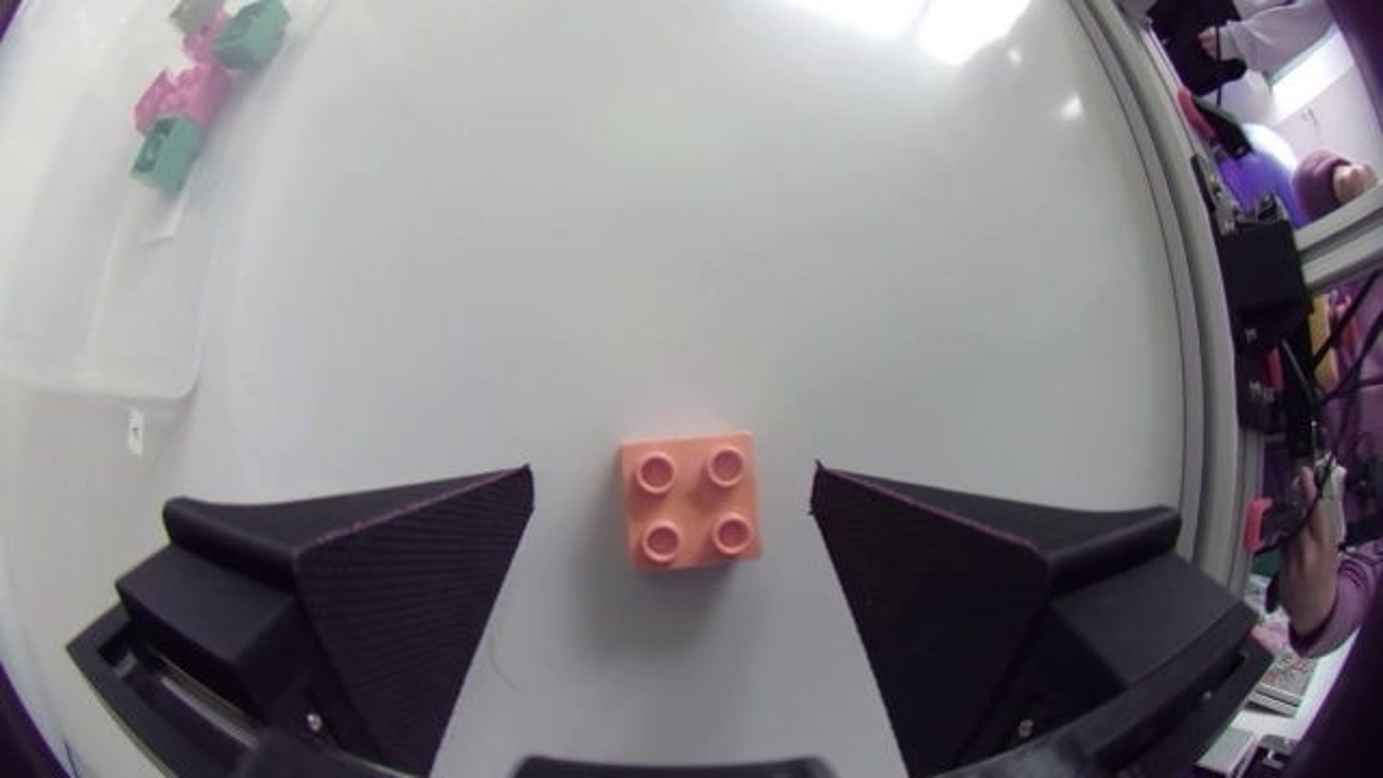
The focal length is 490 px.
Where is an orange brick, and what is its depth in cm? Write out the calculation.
Pixel: (692, 502)
Opposite edges: (622, 507), (758, 496)
Apparent size = sqrt((758 - 622)^2 + (507 - 496)^2) = 136 px
Physical size ≈ 3.1 cm
Distance from the camera = focal length * physical size / apparent size = 490 * 3.1 / 136 = 11.2 cm
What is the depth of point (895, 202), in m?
0.153
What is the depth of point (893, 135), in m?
0.159
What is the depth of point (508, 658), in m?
0.115
